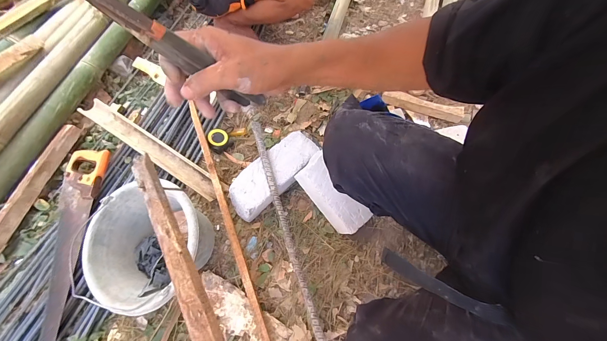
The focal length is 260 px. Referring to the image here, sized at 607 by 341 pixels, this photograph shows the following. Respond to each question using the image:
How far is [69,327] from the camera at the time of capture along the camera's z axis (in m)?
0.596

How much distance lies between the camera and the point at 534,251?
234 mm

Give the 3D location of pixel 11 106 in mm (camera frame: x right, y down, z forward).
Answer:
(-792, -174, 713)

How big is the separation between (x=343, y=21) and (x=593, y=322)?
1.146m

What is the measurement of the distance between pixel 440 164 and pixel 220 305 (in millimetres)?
549

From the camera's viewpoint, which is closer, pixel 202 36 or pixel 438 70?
pixel 202 36

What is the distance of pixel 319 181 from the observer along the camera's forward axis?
2.090ft

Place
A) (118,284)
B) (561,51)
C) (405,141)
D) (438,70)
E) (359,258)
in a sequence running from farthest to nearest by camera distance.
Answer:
1. (359,258)
2. (118,284)
3. (405,141)
4. (438,70)
5. (561,51)

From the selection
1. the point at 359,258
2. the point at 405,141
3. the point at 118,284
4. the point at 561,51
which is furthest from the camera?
the point at 359,258

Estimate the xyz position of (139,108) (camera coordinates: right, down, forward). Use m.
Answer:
(-0.561, -0.211, 0.898)

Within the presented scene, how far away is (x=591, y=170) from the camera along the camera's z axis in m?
0.180

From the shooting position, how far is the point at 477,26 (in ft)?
0.901

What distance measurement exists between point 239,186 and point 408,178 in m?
0.409

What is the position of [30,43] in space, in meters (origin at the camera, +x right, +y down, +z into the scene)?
(-0.801, -0.373, 0.772)

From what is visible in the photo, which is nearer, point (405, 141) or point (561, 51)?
point (561, 51)

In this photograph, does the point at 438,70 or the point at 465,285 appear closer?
the point at 438,70

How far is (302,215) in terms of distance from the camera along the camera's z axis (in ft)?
2.355

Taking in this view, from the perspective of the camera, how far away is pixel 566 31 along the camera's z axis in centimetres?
19.7

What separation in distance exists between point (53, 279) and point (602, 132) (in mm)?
940

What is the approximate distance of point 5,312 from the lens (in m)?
0.611

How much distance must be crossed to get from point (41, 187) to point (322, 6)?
116.9 cm

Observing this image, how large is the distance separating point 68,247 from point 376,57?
790 mm

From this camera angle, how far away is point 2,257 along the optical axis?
0.669 meters
